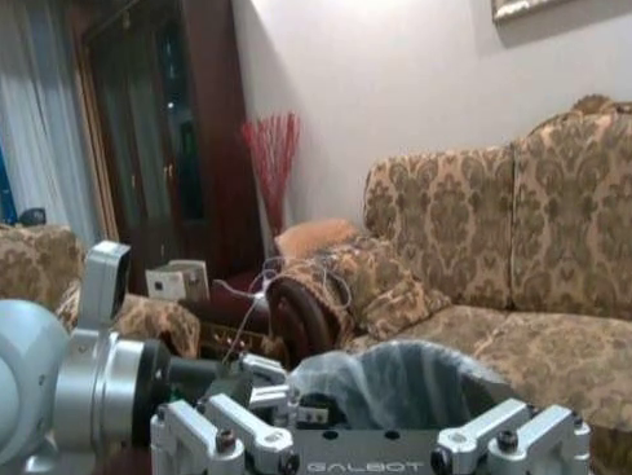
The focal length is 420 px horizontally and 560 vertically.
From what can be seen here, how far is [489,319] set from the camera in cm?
169.0

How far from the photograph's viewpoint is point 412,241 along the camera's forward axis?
2.02 m

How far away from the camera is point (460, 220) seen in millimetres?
1867

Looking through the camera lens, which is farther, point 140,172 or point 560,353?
point 140,172

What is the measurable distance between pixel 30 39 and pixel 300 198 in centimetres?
271.4

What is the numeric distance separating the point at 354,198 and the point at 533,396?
1.65 m

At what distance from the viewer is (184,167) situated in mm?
3098

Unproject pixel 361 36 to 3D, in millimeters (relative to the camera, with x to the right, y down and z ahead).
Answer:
(265, -879, 2462)

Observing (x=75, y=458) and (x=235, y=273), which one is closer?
(x=75, y=458)

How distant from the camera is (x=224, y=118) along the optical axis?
3.03 meters

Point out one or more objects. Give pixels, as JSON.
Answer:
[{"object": "bin", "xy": [397, 382]}]

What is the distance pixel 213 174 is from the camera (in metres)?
2.96

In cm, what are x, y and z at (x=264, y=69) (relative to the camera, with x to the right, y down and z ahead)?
(-36.8, -90.0, 302.6)

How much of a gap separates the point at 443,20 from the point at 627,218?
1.12m

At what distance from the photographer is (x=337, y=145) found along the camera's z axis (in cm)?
268.8

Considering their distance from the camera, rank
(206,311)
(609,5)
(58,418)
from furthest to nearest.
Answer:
(206,311) → (609,5) → (58,418)

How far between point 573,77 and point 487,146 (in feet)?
1.36

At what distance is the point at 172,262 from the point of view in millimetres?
3069
